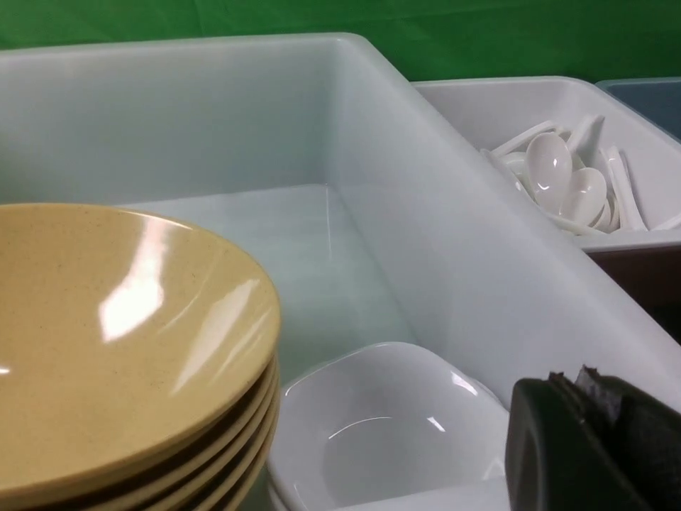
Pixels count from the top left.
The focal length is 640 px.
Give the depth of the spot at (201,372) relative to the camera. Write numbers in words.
Thirty-two centimetres.

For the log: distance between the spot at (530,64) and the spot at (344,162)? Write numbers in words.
Twenty-four centimetres.

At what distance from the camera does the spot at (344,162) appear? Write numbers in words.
Sixty-three centimetres.

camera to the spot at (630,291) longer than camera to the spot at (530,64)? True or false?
False.

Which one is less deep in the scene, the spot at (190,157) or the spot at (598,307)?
The spot at (598,307).

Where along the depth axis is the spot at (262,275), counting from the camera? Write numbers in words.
Thirty-three centimetres.

